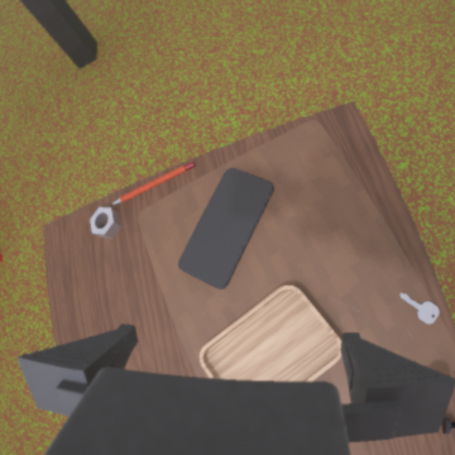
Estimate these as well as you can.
In the approach direction, what's the distance between the fingertips and the nut at (100, 221)? Give it in cm. Number only. 31.0
Checking: how far is the key at (424, 310) from my camera right now? Give it in cm. Number only. 36.9
Estimate the straight-line distance from the gripper tips to the pen at (154, 182). Give it in cm. Number only. 36.4
Must the end effector translate rightward to align with the tray at (274, 341)? (yes/no) yes
Along the gripper frame's vertical axis, how far is the tray at (274, 341) from where the gripper points? Give it in cm. Number only. Count up as positive. -13.3
